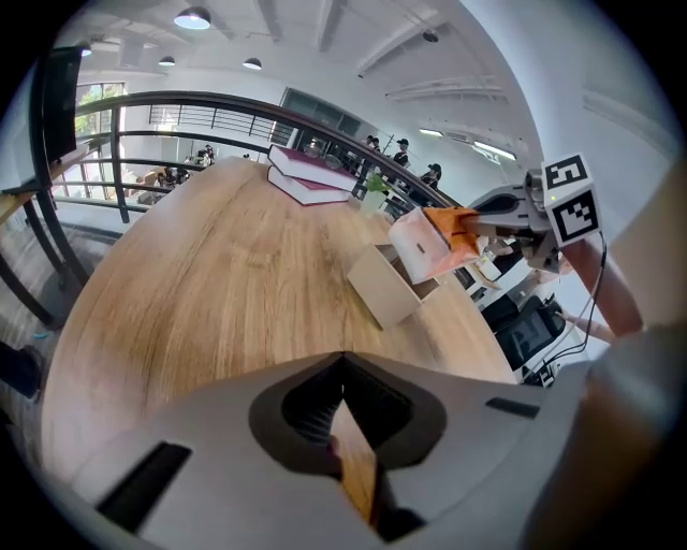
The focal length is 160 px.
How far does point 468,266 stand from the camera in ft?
4.03

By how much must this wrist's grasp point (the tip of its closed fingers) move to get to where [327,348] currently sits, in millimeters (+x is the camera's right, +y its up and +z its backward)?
(-26, -37, -75)

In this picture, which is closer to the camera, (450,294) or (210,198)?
(210,198)

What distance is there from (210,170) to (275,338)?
1.624 feet

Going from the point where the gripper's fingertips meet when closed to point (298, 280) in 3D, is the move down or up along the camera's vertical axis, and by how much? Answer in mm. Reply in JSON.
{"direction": "up", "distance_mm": 43}

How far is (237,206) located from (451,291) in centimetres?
66.7

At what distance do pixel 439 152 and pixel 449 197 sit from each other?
164.5 cm

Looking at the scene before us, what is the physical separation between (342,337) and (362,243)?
274mm

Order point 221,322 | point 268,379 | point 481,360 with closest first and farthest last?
point 268,379 < point 221,322 < point 481,360

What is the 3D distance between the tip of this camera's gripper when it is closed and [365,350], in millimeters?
111

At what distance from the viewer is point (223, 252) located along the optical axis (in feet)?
0.66

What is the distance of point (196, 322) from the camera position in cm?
13.1

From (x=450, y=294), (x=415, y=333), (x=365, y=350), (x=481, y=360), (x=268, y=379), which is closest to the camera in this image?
(x=268, y=379)

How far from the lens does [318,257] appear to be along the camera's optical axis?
0.968ft

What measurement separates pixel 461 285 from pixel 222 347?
2.625 ft

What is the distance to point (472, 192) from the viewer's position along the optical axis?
3.71 meters

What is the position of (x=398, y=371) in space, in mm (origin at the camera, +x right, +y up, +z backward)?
(28, -50, -73)

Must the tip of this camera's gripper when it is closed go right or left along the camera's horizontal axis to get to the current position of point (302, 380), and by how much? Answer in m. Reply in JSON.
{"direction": "left", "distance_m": 0.027}

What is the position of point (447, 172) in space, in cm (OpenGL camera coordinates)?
(337.7, 329.3, -420.9)

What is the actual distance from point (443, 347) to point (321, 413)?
0.32 metres

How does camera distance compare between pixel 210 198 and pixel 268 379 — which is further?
pixel 210 198

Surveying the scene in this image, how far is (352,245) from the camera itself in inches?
15.19

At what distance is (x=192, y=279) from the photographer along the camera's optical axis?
0.507 feet

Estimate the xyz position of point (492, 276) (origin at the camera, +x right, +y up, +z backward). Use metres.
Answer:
(1.352, -0.025, -1.161)

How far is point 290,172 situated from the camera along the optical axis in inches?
14.66

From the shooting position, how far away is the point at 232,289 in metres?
0.18
